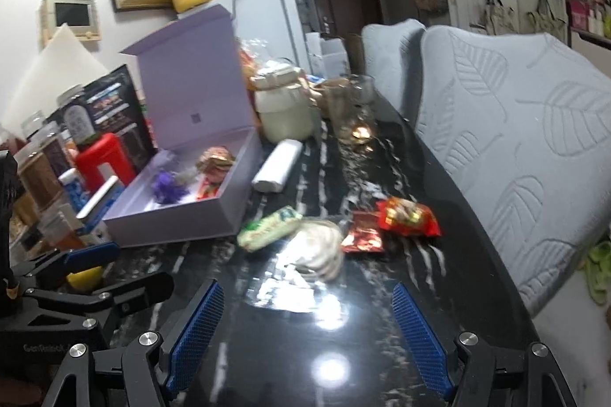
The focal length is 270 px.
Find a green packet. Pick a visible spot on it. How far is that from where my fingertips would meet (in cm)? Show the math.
Where the fingertips would meet: pixel (311, 283), depth ~ 12.9 cm
Green packet: pixel (256, 235), depth ~ 29.2 cm
Forward = object depth - fingertip depth = 29.2 - 12.9 = 16.3 cm
Right of the fingertips ~ -5.8 cm
Down from the fingertips ~ -0.8 cm
Total distance = sqrt(forward**2 + right**2 + down**2) = sqrt(16.3**2 + (-5.8)**2 + (-0.8)**2) = 17.3 cm
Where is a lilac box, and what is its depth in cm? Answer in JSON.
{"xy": [190, 66], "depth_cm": 41.3}
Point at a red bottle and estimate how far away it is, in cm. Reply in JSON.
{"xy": [107, 151], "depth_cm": 37.1}
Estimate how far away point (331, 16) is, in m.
3.06
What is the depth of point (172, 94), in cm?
43.7
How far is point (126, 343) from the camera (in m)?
0.22
